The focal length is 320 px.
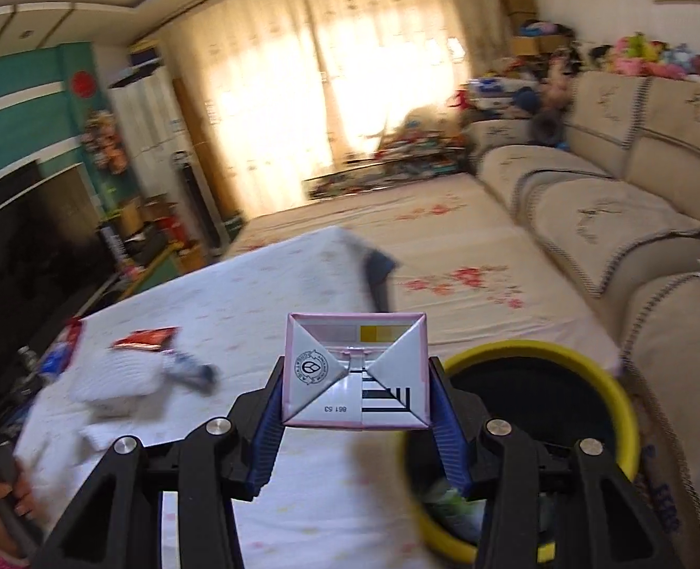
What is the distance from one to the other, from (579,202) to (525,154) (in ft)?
2.076

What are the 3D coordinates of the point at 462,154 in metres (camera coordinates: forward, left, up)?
(2.290, -0.876, 1.021)

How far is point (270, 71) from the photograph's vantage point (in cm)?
228.0

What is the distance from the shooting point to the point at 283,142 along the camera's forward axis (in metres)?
2.632

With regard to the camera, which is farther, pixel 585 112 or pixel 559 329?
pixel 585 112

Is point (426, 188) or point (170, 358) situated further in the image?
point (426, 188)

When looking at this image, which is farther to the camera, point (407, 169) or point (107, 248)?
point (407, 169)

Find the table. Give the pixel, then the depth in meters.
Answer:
[315, 502], 0.188 meters

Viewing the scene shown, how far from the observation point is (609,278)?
69.9cm

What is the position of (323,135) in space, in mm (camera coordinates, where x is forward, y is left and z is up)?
(2598, 231, 1295)

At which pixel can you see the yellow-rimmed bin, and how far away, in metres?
[619, 405], 0.205 metres

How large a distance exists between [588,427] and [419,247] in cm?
131.4

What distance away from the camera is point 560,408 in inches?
11.22

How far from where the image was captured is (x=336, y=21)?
79.36 inches

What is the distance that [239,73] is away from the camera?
227.4 cm

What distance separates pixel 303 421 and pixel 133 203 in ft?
7.972

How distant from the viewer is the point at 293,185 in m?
2.830

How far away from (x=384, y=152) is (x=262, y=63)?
1343 mm

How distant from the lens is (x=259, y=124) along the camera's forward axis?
8.331ft
